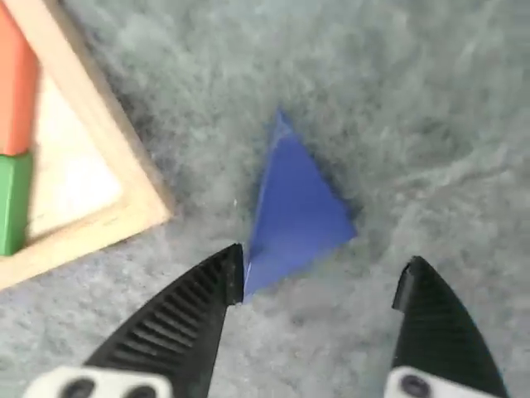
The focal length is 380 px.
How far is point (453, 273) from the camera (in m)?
0.134
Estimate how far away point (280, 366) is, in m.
0.154
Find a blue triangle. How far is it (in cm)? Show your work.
Pixel: (294, 208)
Endpoints: (257, 203), (351, 222)
Size in the image = √((351 - 257)² + (222 - 203)²) = 96 px
Actual size ≈ 3.2 cm
Distance from the camera = focal length · actual size / size in the image = 380 · 3.2 / 96 = 12.7 cm
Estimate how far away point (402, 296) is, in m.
0.105
